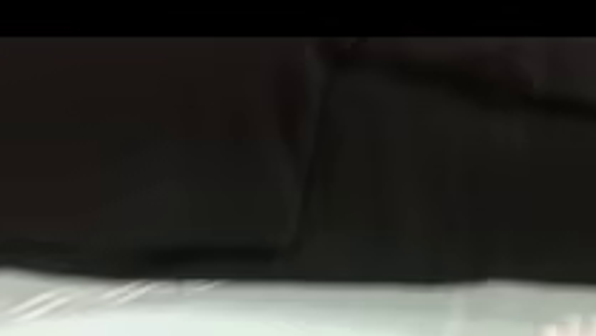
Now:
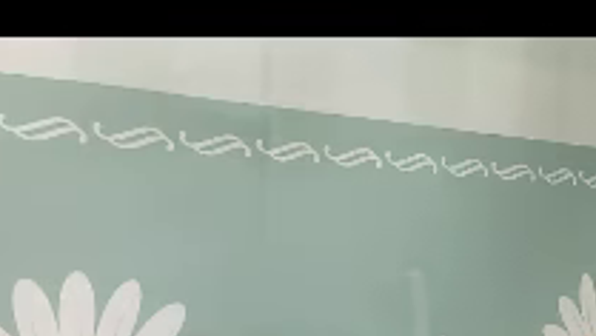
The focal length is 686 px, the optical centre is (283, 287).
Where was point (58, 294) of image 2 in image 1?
out of view
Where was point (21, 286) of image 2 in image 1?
out of view
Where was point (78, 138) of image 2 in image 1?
out of view
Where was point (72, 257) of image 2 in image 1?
out of view
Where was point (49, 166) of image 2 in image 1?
out of view
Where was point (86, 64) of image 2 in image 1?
out of view
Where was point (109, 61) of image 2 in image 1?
out of view
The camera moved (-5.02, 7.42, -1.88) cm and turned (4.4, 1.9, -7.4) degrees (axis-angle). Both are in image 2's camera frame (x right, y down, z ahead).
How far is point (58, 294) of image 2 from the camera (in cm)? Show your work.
Match in image 1: out of view, so can't triangulate
Depth: about 26.0 cm
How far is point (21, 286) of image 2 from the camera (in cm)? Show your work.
Match in image 1: out of view, so can't triangulate
Depth: about 25.3 cm
